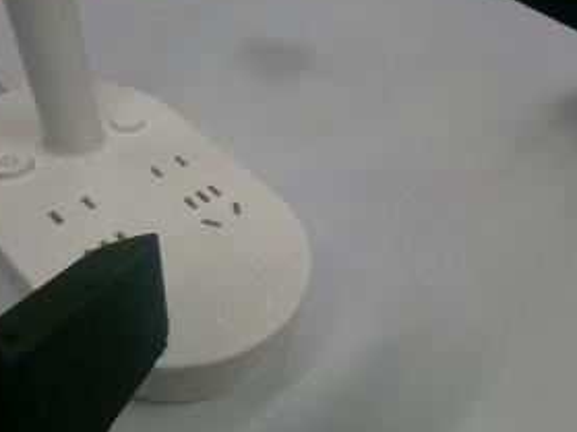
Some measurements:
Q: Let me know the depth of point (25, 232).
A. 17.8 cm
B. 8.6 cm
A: A. 17.8 cm
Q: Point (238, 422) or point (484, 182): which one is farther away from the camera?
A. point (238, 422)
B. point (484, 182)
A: B. point (484, 182)
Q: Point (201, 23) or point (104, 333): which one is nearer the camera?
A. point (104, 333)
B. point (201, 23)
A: A. point (104, 333)
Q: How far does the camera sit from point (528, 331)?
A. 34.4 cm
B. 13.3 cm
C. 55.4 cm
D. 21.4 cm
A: D. 21.4 cm
